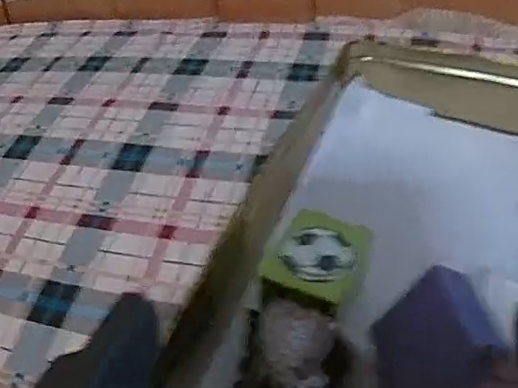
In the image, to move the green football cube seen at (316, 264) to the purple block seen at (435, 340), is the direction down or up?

down

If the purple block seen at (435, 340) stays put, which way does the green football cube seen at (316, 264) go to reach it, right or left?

right

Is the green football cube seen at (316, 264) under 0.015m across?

No

